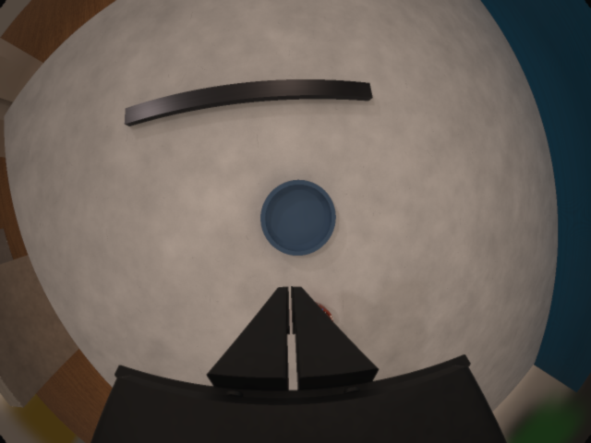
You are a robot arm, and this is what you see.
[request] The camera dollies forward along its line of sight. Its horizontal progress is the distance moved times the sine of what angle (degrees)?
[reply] ~11°
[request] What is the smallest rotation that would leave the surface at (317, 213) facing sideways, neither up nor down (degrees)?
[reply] ~90°
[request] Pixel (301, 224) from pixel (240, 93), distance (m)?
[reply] ~0.141 m
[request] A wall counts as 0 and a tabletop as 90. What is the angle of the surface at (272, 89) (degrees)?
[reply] ~90°
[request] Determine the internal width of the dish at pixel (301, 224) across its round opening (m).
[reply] ~0.063 m
